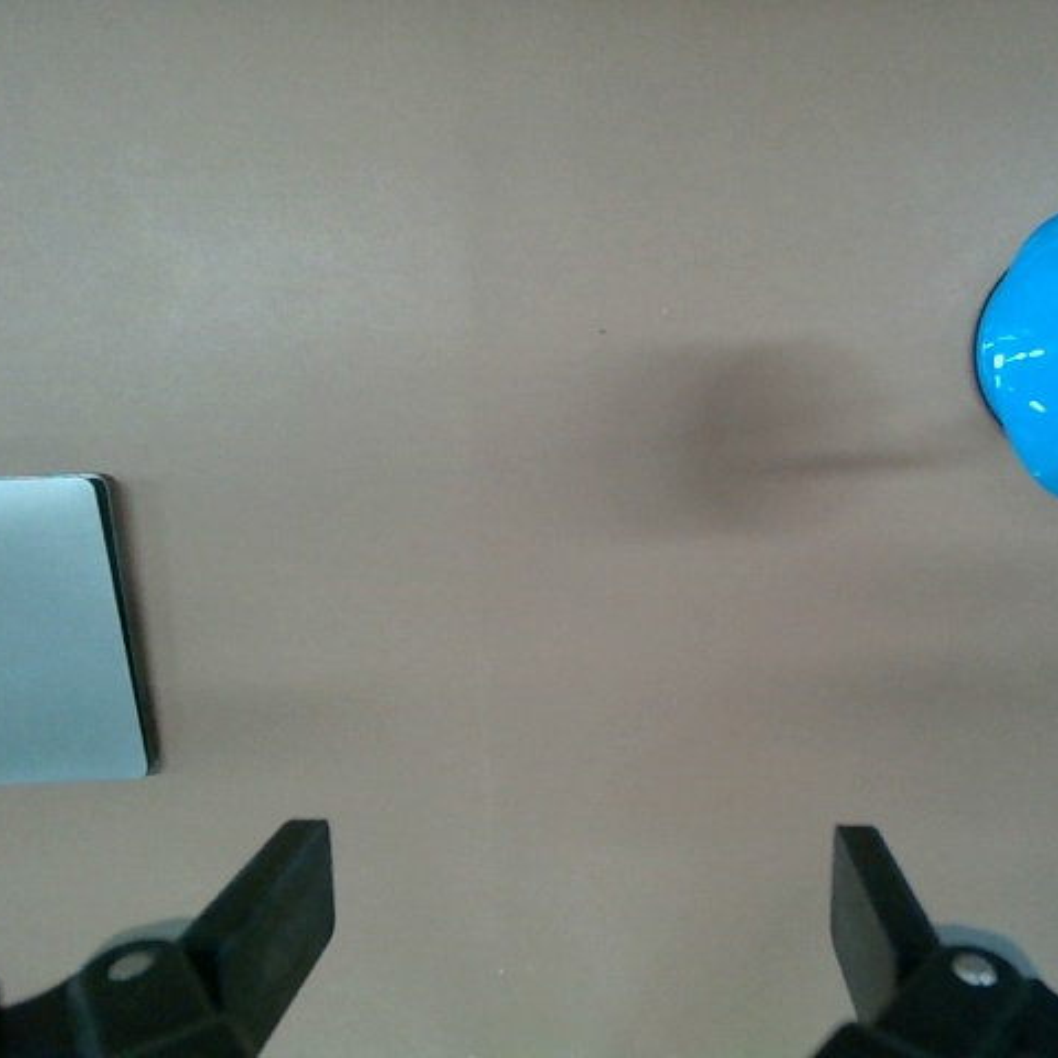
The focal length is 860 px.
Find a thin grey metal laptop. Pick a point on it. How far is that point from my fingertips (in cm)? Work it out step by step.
Where the fingertips would meet: pixel (590, 843), depth ≈ 16.4 cm
Thin grey metal laptop: pixel (40, 704), depth ≈ 57.5 cm
Ahead = object depth − fingertip depth = 57.5 − 16.4 = 41.1 cm
Right of the fingertips ≈ -40.2 cm
Down from the fingertips ≈ 5.7 cm
Total distance = √(ahead² + right² + down²) = √(41.1² + (-40.2)² + 5.7²) = 57.8 cm
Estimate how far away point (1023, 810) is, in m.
0.609
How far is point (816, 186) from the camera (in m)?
0.533
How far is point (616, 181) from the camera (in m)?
0.530
